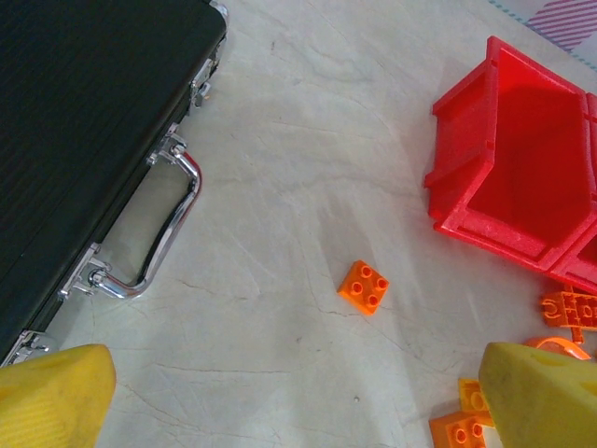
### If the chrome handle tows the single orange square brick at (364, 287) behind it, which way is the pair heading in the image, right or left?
Left.

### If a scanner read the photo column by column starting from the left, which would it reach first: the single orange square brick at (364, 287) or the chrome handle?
The chrome handle.

